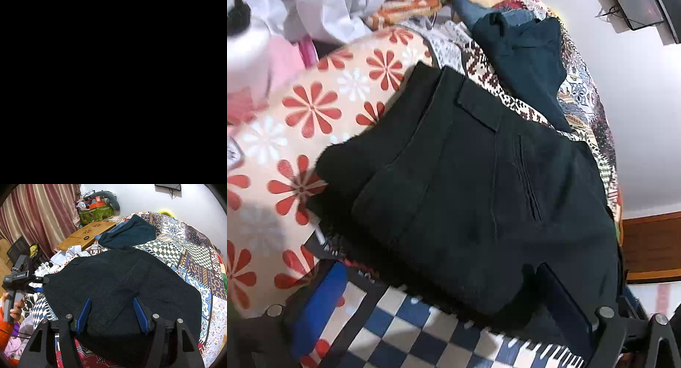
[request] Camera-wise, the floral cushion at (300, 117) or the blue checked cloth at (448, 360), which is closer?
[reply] Looks like the blue checked cloth.
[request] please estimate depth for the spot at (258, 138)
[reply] I'd say 9.8 cm.
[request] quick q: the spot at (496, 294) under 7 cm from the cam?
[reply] no
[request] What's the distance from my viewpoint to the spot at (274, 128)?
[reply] Looks like 10.5 cm.
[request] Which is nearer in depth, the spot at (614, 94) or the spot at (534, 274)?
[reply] Looks like the spot at (534, 274).
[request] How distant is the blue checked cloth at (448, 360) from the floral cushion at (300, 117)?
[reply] Close to 16.6 cm.
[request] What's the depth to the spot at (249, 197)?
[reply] Roughly 8.6 cm from the viewpoint.
